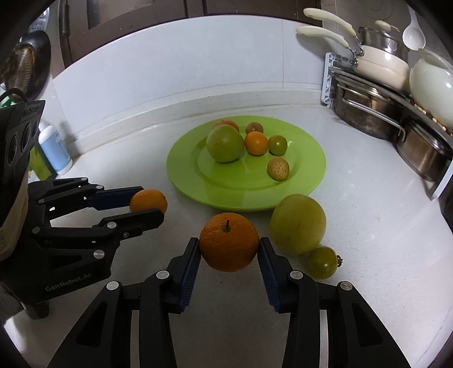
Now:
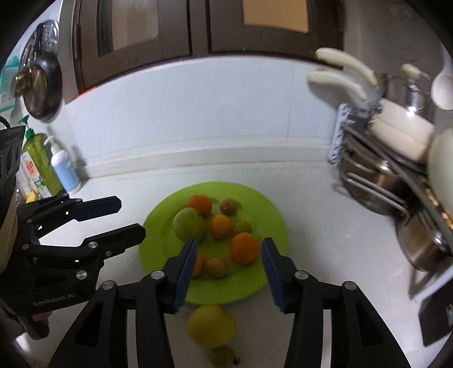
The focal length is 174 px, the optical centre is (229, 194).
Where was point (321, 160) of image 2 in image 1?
[315, 103]
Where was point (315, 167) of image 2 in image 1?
[311, 107]
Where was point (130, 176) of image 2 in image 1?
[130, 136]
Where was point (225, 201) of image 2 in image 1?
[251, 123]
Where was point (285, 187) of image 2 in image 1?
[293, 120]
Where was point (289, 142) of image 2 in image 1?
[285, 87]
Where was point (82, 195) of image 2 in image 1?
[76, 169]
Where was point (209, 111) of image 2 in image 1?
[211, 61]
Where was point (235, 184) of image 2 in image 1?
[251, 116]
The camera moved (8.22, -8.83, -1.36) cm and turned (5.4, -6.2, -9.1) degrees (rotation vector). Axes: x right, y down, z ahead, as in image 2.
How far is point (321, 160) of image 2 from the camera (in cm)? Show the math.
Match in image 1: (315, 103)
Lens distortion: too large to triangulate
Depth by eye ≈ 41.6 cm
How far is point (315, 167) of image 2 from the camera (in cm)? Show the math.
Match in image 1: (311, 107)
Lens distortion: too large to triangulate
Depth by eye ≈ 39.8 cm
